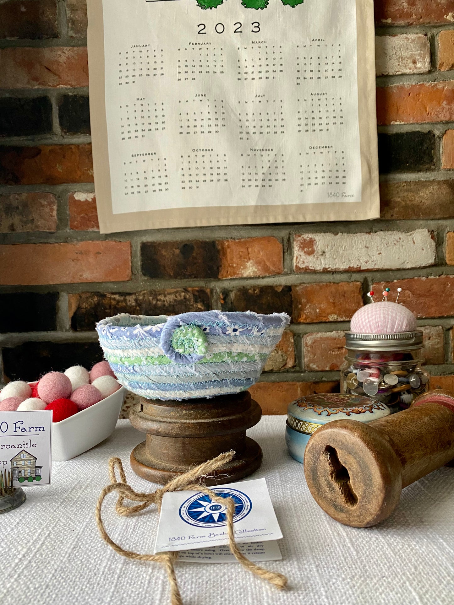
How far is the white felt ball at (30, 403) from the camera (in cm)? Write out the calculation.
Opposite edges: (17, 407), (46, 404)
Actual size: about 3.9 cm
Apparent size = sqrt((46 - 17)^2 + (407 - 404)^2) = 29 px
Focal length: about 470 px
Depth = focal length * actual size / apparent size = 470 * 3.9 / 29 = 63.2 cm
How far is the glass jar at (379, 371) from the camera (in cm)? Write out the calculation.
Opposite edges: (340, 374), (429, 374)
Actual size: about 13.4 cm
Apparent size = 429 - 340 = 89 px
Depth = focal length * actual size / apparent size = 470 * 13.4 / 89 = 70.8 cm
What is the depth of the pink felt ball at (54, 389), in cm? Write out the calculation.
Opposite edges: (36, 386), (71, 386)
Actual size: about 5.0 cm
Apparent size = 71 - 36 = 35 px
Depth = focal length * actual size / apparent size = 470 * 5.0 / 35 = 67.1 cm
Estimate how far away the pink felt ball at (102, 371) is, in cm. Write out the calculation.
Opposite edges: (90, 380), (116, 376)
Actual size: about 4.2 cm
Apparent size = sqrt((116 - 90)^2 + (380 - 376)^2) = 26 px
Depth = focal length * actual size / apparent size = 470 * 4.2 / 26 = 75.9 cm
